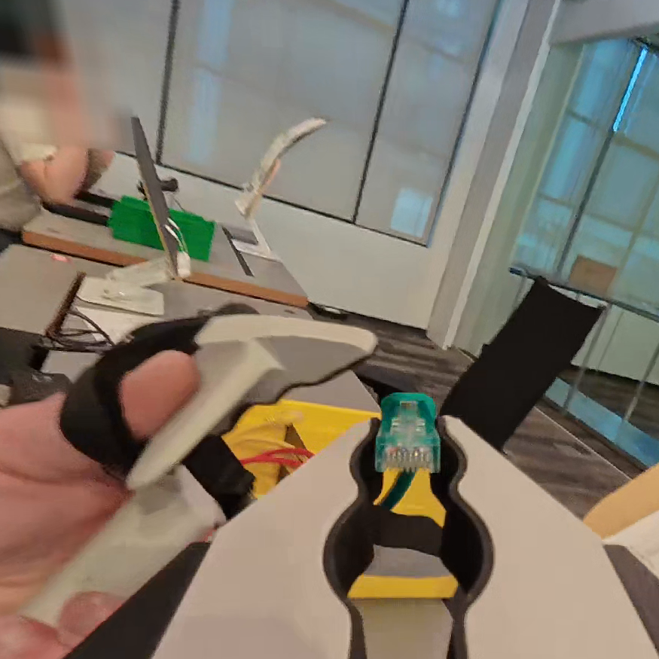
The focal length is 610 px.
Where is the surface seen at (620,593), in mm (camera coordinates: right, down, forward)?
(41, 37, 74)

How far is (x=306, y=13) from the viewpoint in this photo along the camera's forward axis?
16.681 ft

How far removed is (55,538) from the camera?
19.4 cm

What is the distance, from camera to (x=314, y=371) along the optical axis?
16.6cm

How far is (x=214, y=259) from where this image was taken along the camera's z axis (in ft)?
6.961

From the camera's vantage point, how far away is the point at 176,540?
0.610 ft

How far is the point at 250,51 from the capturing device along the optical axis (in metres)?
5.047

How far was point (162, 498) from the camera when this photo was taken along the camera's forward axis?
0.640 feet

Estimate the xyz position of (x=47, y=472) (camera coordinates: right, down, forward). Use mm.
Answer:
(-85, 48, 190)

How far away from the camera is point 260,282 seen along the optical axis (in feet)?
6.514
